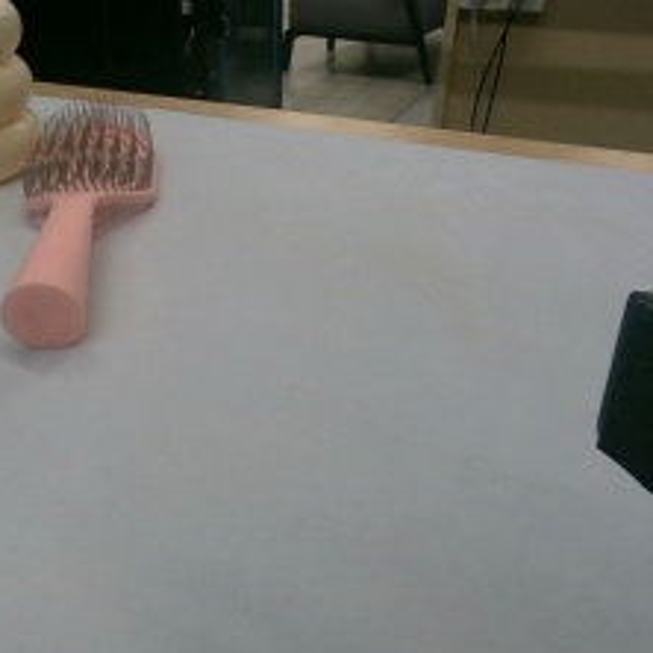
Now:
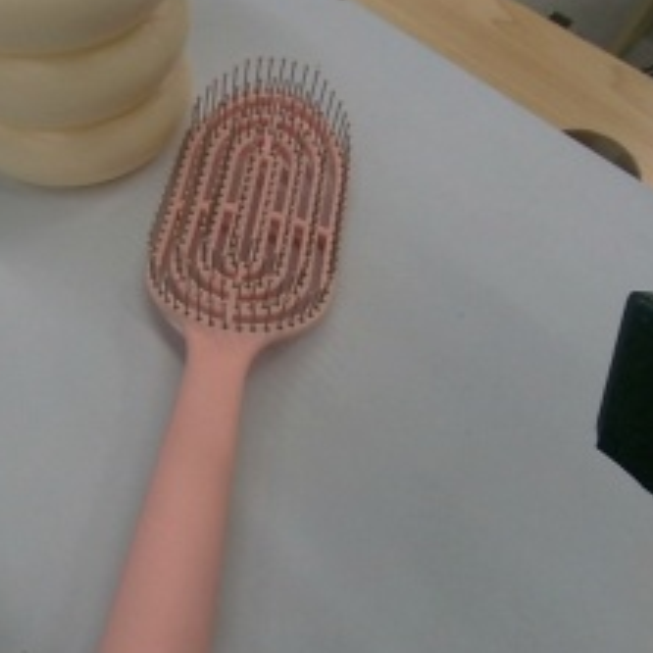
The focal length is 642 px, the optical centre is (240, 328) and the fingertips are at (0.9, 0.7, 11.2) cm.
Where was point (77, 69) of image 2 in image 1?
out of view
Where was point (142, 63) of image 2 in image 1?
[5, 85]
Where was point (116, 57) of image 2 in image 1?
out of view
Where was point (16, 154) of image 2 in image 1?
out of view
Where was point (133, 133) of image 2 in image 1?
[3, 143]
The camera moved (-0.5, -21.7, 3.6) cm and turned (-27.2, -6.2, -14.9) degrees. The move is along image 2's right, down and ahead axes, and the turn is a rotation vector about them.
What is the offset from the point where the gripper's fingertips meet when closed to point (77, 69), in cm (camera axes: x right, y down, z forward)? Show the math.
In image 1: out of view, so can't triangulate
Estimated depth ~ 21.6 cm
Right of the camera = (x - centre x) * depth / focal length = (77 - 240) * 21.6 / 642 = -5.5 cm
Down from the camera = (y - centre y) * depth / focal length = (69 - 328) * 21.6 / 642 = -8.7 cm
Offset = (right, down, depth) - fingertips = (-5.5, -8.7, 21.6) - (0.9, 0.7, 11.2) = (-6.4, -9.4, 10.4) cm
Would the fingertips close on that exact spot? no
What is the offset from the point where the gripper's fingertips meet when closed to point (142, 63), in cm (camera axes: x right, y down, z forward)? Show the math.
In image 1: (5, 85)
Lens distortion: small
With the camera's turn undone = (5, 85) rotated by (27.2, 6.2, 14.9) degrees = (147, -436)
Shift in y = -436 - 63 = -499 px
Pixels from centre = -436 - 328 = -764 px
Depth = (focal length * move down - pixels from centre * move ahead) / shift = (642 * (-21.7) - (-764) * 3.6) / (-499) = (-13931.4 - (-2750.4)) / (-499) = -11181 / (-499) = 22.4 cm
Right of the camera = (x - centre x) * depth / focal length = (142 - 240) * 22.4 / 642 = -3.4 cm
Down from the camera = (y - centre y) * depth / focal length = (63 - 328) * 22.4 / 642 = -9.2 cm
Offset = (right, down, depth) - fingertips = (-3.4, -9.2, 22.4) - (0.9, 0.7, 11.2) = (-4.3, -9.9, 11.2) cm
Would the fingertips close on that exact spot? no
